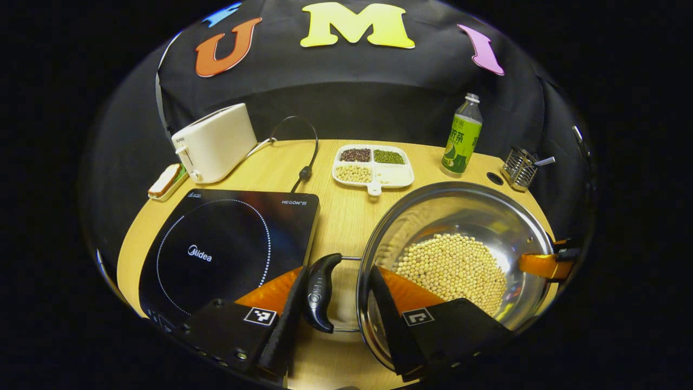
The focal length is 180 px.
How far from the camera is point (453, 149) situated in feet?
0.93

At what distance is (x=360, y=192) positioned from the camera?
0.955 ft

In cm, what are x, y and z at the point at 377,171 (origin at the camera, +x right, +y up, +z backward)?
(5.8, 5.6, -31.7)

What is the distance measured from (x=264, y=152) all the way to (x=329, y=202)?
28.9cm

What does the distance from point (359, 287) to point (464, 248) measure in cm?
16.2

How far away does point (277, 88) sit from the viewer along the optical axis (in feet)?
1.26

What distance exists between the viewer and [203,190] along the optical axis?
23.0 cm

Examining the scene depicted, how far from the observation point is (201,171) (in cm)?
28.0

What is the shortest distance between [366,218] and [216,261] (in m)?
0.21

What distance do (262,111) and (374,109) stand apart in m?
0.35

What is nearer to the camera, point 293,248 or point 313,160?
point 293,248

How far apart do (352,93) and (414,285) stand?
50.8 cm

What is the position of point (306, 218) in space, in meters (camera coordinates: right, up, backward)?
(-0.045, -0.026, -0.194)

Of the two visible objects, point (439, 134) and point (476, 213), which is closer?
point (476, 213)

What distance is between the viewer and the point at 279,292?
0.312ft

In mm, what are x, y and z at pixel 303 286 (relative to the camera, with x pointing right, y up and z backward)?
(-32, -75, -112)

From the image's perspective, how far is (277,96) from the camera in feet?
1.33

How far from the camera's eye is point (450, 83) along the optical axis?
34.5 cm

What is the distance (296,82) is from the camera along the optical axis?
14.93 inches

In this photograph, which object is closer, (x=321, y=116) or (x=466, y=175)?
(x=466, y=175)

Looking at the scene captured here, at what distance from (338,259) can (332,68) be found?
20.35 inches

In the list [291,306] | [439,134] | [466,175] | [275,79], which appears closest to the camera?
[291,306]

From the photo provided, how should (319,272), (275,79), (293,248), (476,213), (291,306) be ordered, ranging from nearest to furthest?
(291,306)
(319,272)
(293,248)
(476,213)
(275,79)
